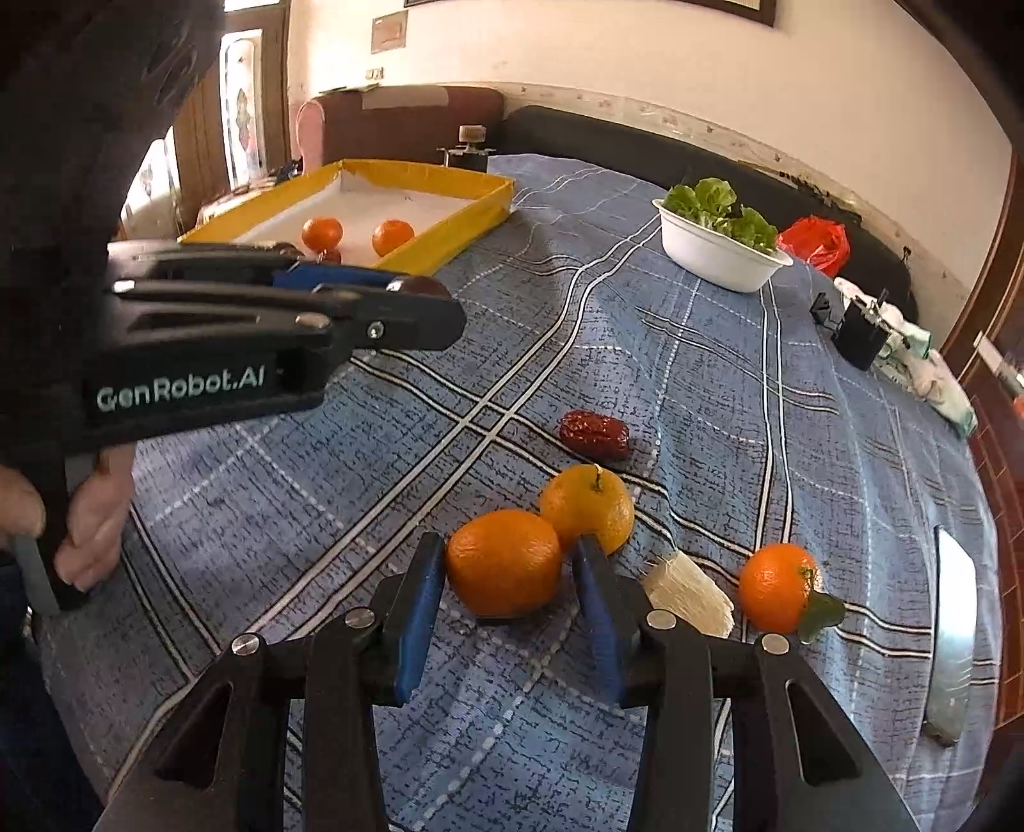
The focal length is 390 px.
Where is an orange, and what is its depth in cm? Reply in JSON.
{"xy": [504, 562], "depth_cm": 10.4}
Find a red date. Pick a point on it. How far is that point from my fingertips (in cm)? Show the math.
Where the fingertips would meet: pixel (509, 550), depth ≈ 12.9 cm
Red date: pixel (594, 434), depth ≈ 16.2 cm
Forward = object depth − fingertip depth = 16.2 − 12.9 = 3.3 cm
Right of the fingertips ≈ 3.6 cm
Down from the fingertips ≈ -4.0 cm
Straight-line distance = √(forward² + right² + down²) = √(3.3² + 3.6² + (-4.0)²) = 6.3 cm
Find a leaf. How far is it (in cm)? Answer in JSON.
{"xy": [820, 614], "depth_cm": 10.0}
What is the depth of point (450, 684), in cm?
10.4
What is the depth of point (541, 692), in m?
0.10
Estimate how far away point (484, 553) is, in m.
0.10
